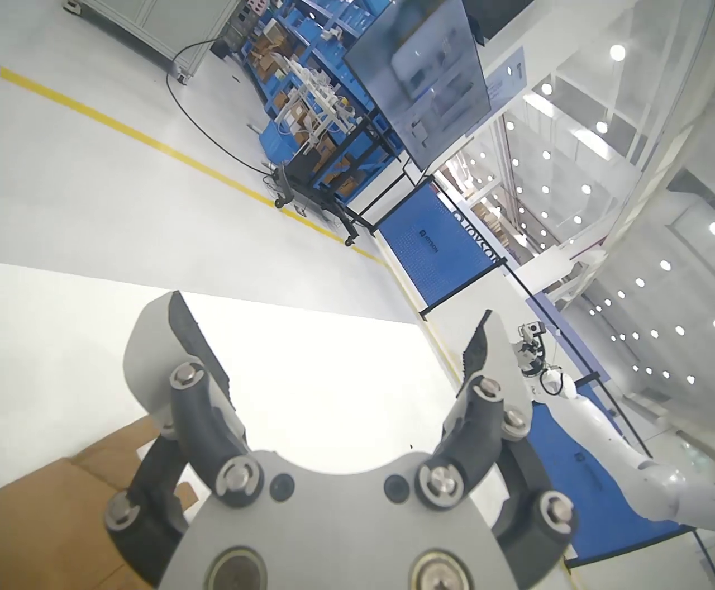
[request] Which lies at a shorter distance from the camera: the carton at (x=71, y=492) or the spot at (x=333, y=186)?
[reply] The carton at (x=71, y=492).
[request] So how far away from us is the spot at (x=200, y=71) in this picture (centimetres)? Roughly is fine.
[reply] 271 cm.
[request] Can you tell me which is farther away, the spot at (x=277, y=48) or the spot at (x=386, y=471)?
[reply] The spot at (x=277, y=48).
[request] How much greater is the camera distance to the spot at (x=220, y=11) than to the spot at (x=159, y=415) (centimetres)? Roughly is fine.
[reply] 184 cm.
[request] Range to the spot at (x=106, y=32) (centimetres)? Roughly is fine.
[reply] 176 cm.
[request] Let me check the distance from the spot at (x=159, y=415) to the carton at (x=71, y=492). Measure in centimetres. Roughly is fine.
[reply] 15 cm.
